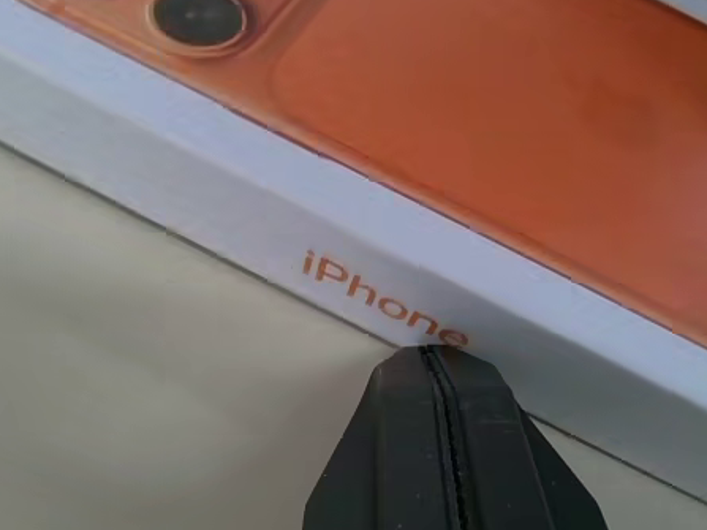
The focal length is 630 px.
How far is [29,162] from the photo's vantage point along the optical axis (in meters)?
0.107

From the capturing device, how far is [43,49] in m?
0.090

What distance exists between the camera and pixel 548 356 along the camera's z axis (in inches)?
3.30

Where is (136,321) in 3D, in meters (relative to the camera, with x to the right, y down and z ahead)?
(-0.034, 0.009, 0.097)

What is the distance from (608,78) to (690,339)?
0.047 metres

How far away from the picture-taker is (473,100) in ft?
0.314

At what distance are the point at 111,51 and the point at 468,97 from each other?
2.03 inches

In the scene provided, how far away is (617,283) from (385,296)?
0.032m

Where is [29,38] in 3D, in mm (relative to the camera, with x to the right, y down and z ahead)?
(-45, -32, 91)

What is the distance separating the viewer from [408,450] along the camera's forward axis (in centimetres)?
6.4

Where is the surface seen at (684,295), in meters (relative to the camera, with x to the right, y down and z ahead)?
(0.045, 0.004, 0.084)

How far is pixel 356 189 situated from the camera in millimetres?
85

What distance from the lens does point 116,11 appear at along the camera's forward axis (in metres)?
0.093

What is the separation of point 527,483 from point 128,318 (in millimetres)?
66

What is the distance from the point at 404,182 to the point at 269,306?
30 mm

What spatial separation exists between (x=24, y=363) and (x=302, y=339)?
4.1cm

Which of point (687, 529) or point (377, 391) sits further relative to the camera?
point (687, 529)

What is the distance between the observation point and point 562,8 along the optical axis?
11.2cm

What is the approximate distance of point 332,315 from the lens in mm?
101
